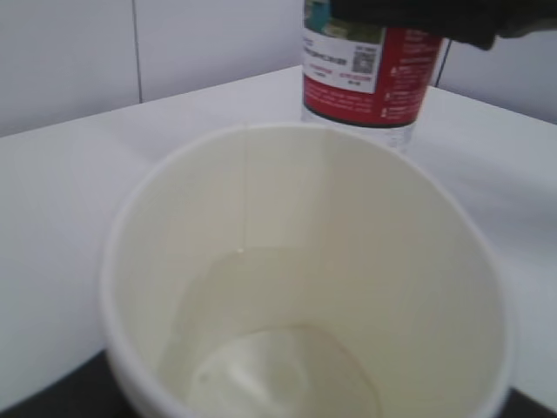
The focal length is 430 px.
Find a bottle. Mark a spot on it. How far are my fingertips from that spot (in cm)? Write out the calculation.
Where the fingertips would meet: at (288, 321), depth ≈ 12.0 cm
Bottle: at (366, 71), depth ≈ 20.7 cm
Forward = object depth - fingertip depth = 20.7 - 12.0 = 8.7 cm
Right of the fingertips ≈ 4.0 cm
Down from the fingertips ≈ -9.4 cm
Total distance = √(forward² + right² + down²) = √(8.7² + 4.0² + (-9.4)²) = 13.4 cm
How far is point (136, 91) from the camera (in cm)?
44.8
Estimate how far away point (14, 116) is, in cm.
36.0
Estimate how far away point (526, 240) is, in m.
0.307
